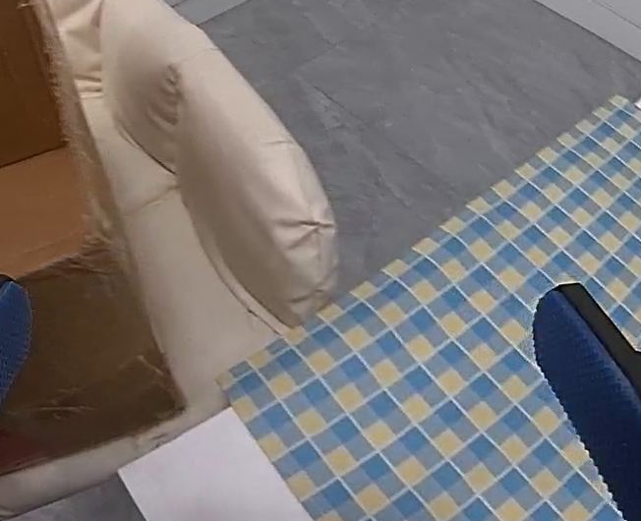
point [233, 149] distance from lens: 0.384m
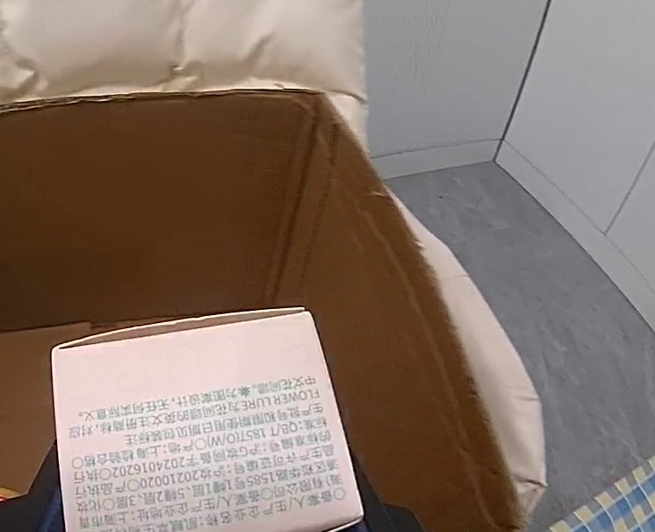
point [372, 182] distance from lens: 0.277m
